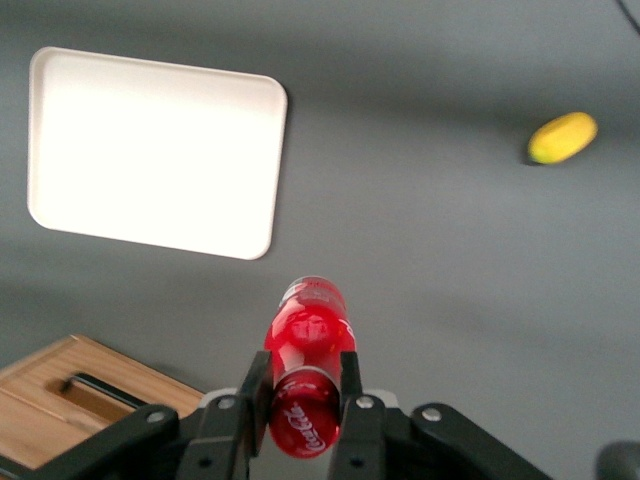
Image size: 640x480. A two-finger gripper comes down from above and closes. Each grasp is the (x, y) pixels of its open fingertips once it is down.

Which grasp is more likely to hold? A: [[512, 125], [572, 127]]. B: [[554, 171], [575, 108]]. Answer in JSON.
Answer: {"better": "B", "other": "finger_hits_object"}

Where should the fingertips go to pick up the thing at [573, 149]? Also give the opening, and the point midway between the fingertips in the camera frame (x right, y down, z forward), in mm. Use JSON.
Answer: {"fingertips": [[543, 121], [568, 159]], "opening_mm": 65, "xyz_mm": [319, -138, 527]}

